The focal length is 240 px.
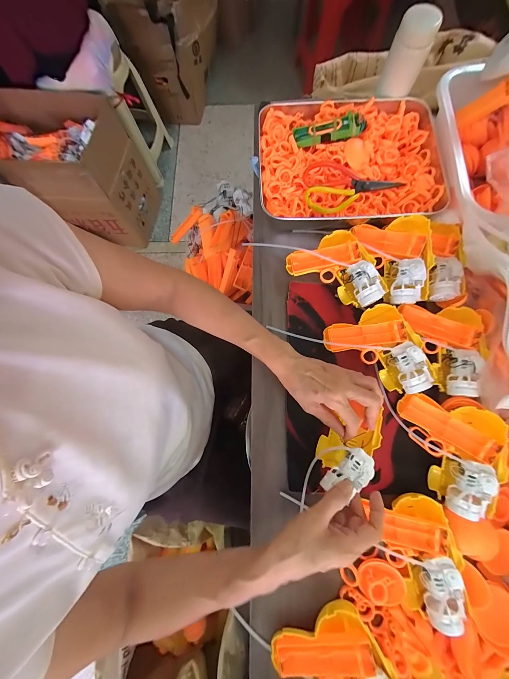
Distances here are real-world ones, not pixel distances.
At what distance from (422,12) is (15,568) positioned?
2.533ft

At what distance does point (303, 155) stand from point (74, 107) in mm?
1052

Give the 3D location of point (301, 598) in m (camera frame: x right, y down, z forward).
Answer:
(0.062, 0.343, 0.320)

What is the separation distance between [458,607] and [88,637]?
397 millimetres

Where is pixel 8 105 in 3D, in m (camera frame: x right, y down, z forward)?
(-0.972, -0.923, 0.954)

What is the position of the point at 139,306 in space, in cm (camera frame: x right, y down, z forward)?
(-15.2, -4.3, 31.9)

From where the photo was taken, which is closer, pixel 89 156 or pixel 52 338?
pixel 52 338

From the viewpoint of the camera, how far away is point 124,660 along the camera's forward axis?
0.50 m

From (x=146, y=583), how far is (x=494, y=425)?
0.47 m

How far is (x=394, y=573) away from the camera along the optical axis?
307 mm

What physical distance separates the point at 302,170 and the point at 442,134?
0.24 meters

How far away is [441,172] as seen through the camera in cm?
41.4

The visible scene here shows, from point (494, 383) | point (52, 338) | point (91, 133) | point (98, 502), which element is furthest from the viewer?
point (91, 133)

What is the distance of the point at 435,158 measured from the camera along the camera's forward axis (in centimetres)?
43.1

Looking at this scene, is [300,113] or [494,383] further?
[300,113]

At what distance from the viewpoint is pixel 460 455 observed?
317 millimetres

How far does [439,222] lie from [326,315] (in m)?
0.24

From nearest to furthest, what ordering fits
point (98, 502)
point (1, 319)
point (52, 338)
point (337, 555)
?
1. point (1, 319)
2. point (52, 338)
3. point (98, 502)
4. point (337, 555)

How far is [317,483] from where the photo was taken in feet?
1.12

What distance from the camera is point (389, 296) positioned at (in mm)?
382

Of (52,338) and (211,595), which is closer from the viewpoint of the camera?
(52,338)

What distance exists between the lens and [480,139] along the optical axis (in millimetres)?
420

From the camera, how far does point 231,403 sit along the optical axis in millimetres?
573
